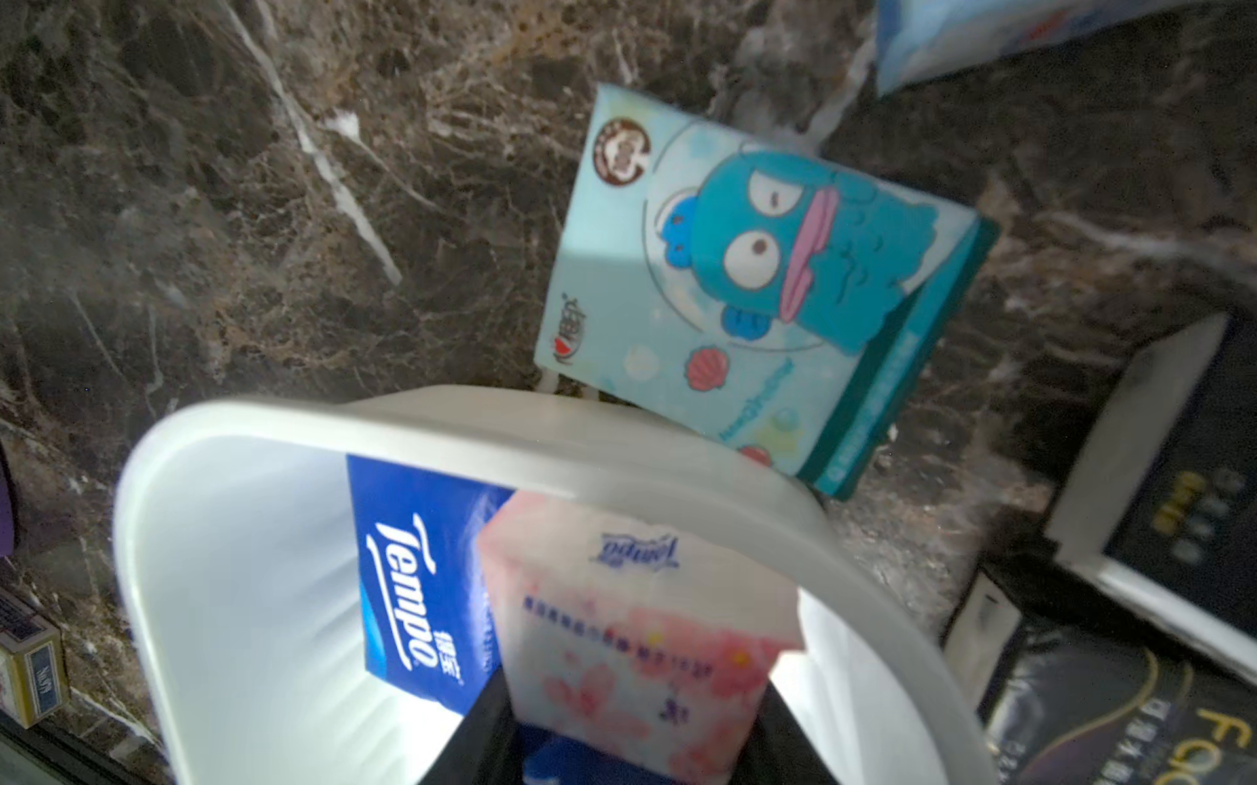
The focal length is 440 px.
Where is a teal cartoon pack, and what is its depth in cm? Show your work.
Position in the image: (749, 285)
Endpoints: (562, 234), (925, 360)
Size in pixels = √((925 - 562)² + (360 - 234)²) = 384 px
Actual size ≈ 7.0 cm
Depth = focal length × actual size / size in pixels = 440 × 7.0 / 384 = 8.0 cm
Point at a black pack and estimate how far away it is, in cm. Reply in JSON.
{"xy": [1123, 714], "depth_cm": 8.8}
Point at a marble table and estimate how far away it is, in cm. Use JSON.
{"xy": [237, 203], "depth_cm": 14.3}
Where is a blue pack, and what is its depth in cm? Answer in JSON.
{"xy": [415, 584], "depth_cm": 11.1}
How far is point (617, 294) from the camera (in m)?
0.087
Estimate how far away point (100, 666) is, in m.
0.257
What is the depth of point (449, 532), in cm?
10.3
